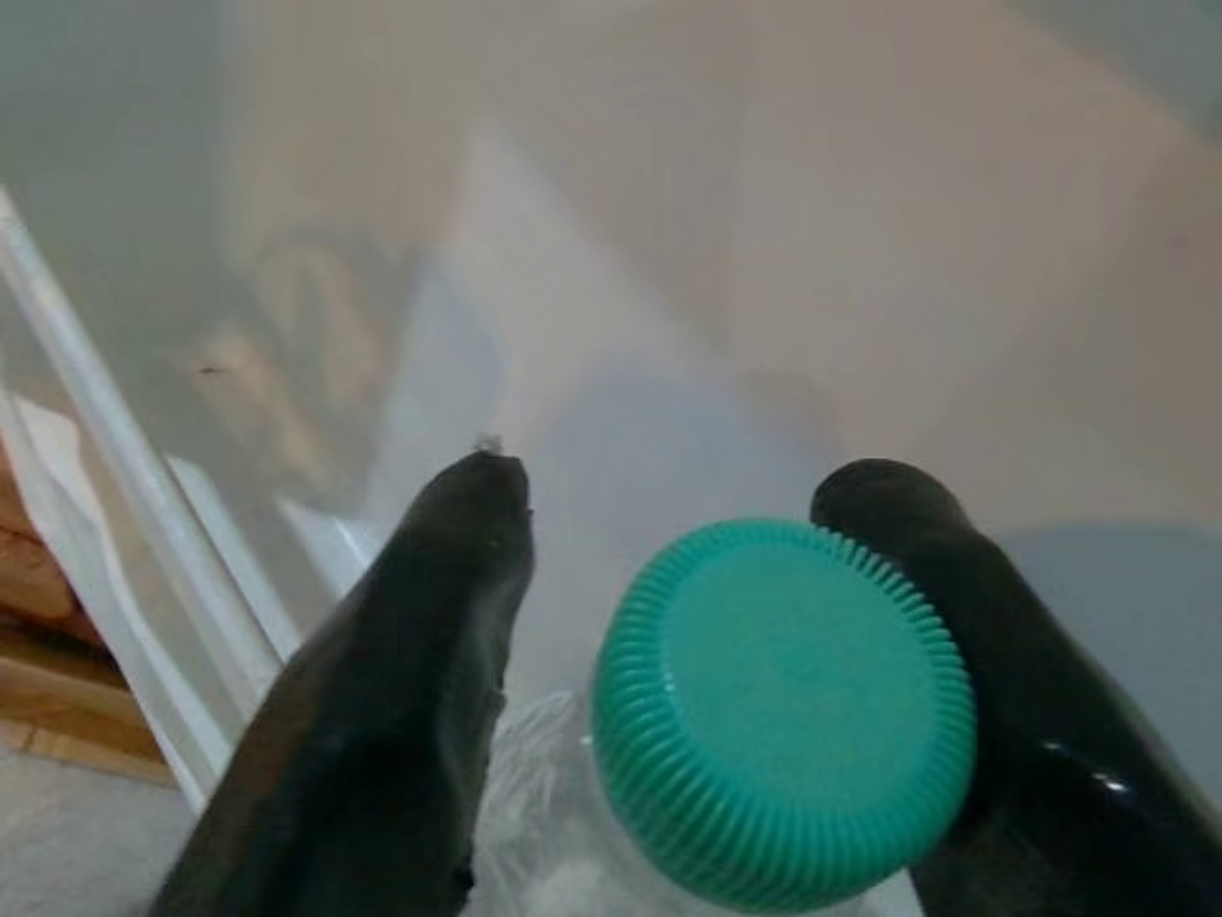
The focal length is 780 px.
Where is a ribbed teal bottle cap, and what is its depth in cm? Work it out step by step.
Position in the image: (787, 711)
Endpoints: (614, 808), (936, 617)
Size in pixels = √((936 − 614)² + (808 − 617)²) = 374 px
Physical size ≈ 3.2 cm
Depth = focal length × physical size ÷ size in pixels = 780 × 3.2 ÷ 374 = 6.7 cm
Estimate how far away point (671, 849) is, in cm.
6.3
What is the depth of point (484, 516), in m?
0.080
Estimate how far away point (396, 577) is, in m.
0.069
